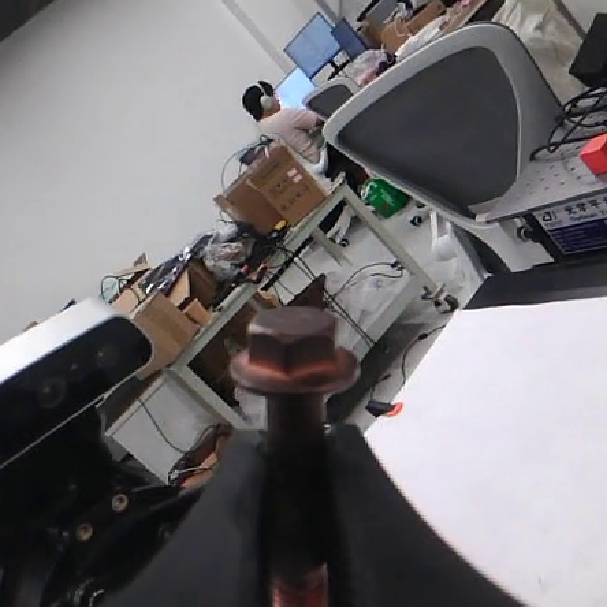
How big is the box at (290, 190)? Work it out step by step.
Real span ≈ 30.5 cm
Opposite edges: (260, 157), (310, 212)
Span in pixels = √((310 - 260)² + (212 - 157)²) = 74 px
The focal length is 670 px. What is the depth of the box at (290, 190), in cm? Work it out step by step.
Depth = focal length × real span / span in pixels = 670 × 30.5 / 74 = 276.1 cm
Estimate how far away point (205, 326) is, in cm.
256.3
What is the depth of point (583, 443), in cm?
53.1
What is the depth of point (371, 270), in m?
3.131
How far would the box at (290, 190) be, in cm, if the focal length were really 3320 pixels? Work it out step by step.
Depth = focal length × real span / span in pixels = 3320 × 30.5 / 74 = 1368.4 cm
